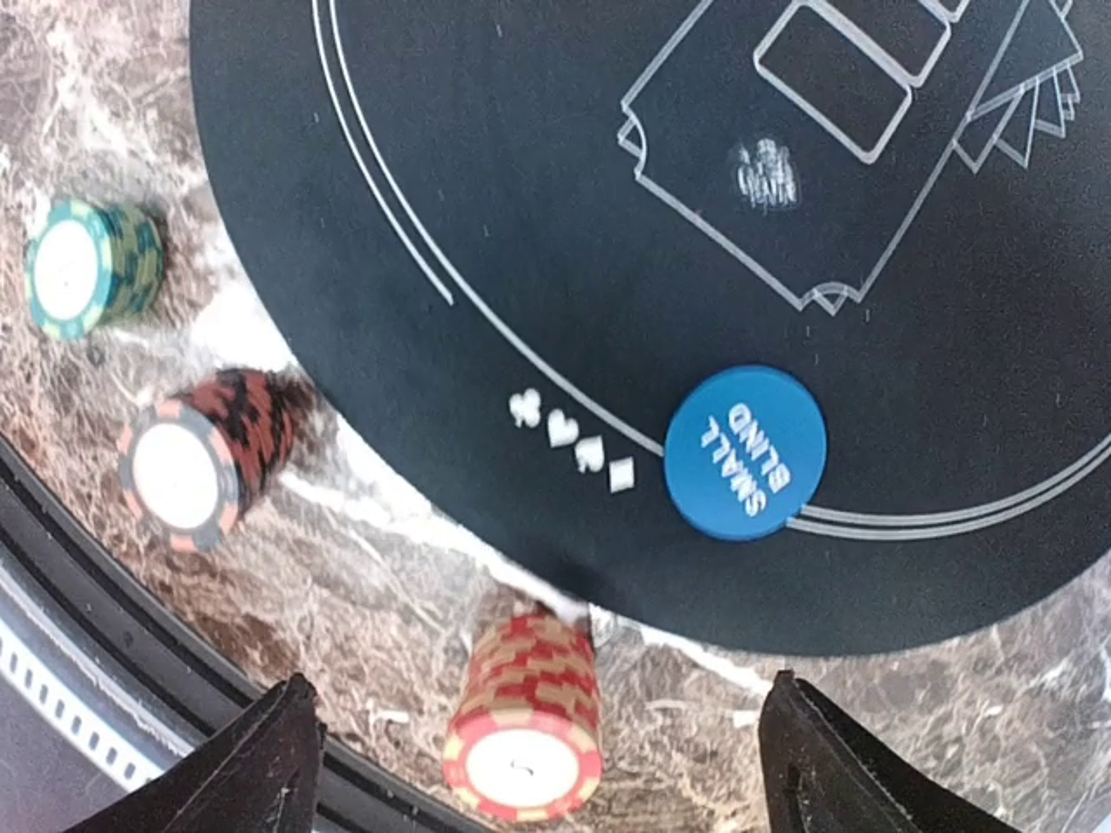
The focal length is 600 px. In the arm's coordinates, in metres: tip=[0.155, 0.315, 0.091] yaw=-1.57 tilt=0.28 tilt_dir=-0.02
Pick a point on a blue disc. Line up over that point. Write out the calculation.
Blue disc: at (747, 434)
Where the gripper would land: (541, 552)
Error right in the picture ≈ 0.057 m
Error up in the picture ≈ 0.035 m
Picture right, in the arm's axes = (cos(yaw), sin(yaw)) = (cos(-1.57), sin(-1.57)) = (0.001, -1.000)
Picture up, in the arm's axes = (-sin(yaw), cos(yaw)) = (1.000, 0.001)
Move = error right * picture right + error up * picture up = 0.057 * (0.001, -1.000) + 0.035 * (1.000, 0.001) = (0.035, -0.057) m
Target = tip + move = (0.155, 0.315) + (0.035, -0.057) = (0.190, 0.258) m
Length of the move = sqrt(0.035^2 + (-0.057)^2) = 0.067 m
Lined up before moving (within 0.02 m)? 0.067 >= 0.02, so no
